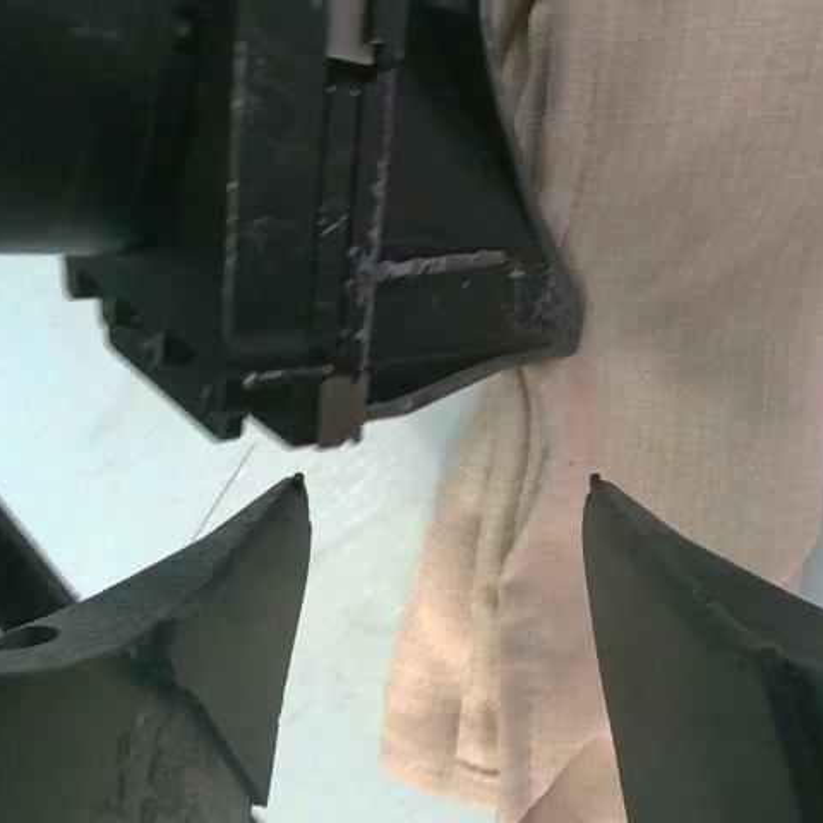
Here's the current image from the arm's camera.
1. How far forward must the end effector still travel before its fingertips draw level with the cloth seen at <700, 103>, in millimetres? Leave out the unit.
70
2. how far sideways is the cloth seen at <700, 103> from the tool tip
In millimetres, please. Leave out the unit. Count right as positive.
55
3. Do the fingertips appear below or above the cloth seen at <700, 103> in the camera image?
below
